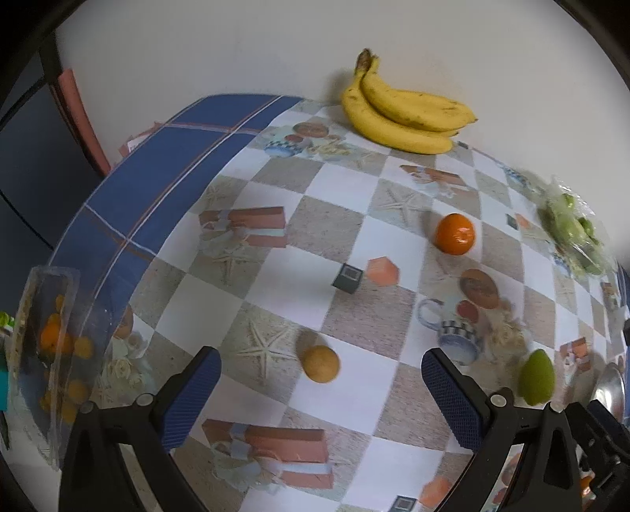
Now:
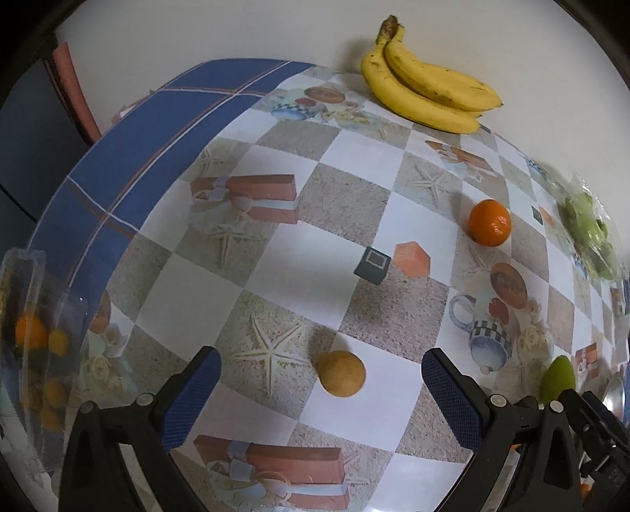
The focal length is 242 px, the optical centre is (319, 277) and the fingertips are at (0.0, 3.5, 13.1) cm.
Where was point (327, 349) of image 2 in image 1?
[310, 346]
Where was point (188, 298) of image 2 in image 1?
[199, 309]
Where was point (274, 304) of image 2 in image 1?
[268, 311]
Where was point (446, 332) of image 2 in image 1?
[414, 331]
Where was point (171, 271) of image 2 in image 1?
[185, 288]
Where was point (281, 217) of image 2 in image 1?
[273, 242]
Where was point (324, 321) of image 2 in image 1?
[308, 324]
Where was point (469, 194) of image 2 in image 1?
[439, 210]
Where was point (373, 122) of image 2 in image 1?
[353, 152]
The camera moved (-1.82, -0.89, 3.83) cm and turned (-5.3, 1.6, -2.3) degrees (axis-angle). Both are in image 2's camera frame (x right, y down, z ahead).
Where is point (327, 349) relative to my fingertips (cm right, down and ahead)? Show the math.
Same point in image 1: (310, 346)
Lens distortion: small
Without the rotation = (310, 346) rotated by (5.3, -1.6, 2.3) degrees = (301, 322)
Shift in y = 322 - 349 = -27 px
Pixels from centre = 322 - 277 = 45 px
Depth = (focal length × move down - pixels from centre × move ahead) / shift = (242 × (-0.89) - 45 × 3.83) / (-27) = (-215.38 - 172.35) / (-27) = -387.73 / (-27) = 14.4 cm
Right of the camera = (x - centre x) × depth / focal length = (327 - 319) × 14.4 / 242 = 0.5 cm
Down from the camera = (y - centre y) × depth / focal length = (349 - 277) × 14.4 / 242 = 4.3 cm
From the fingertips = (right, down, depth) - fingertips = (0.5, 4.3, 14.4) - (0.0, 3.5, 13.1) = (0.5, 0.8, 1.3) cm
Between the fingers? maybe
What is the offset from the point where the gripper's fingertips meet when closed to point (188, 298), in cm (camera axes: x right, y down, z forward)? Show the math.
Same point in image 1: (199, 309)
Lens distortion: too large to triangulate
Depth ≈ 14.7 cm
Right of the camera ≈ -8.9 cm
Down from the camera ≈ 1.4 cm
From the fingertips = (right, down, depth) - fingertips = (-8.9, 1.4, 14.7) - (0.0, 3.5, 13.1) = (-8.9, -2.1, 1.6) cm
Between the fingers? no
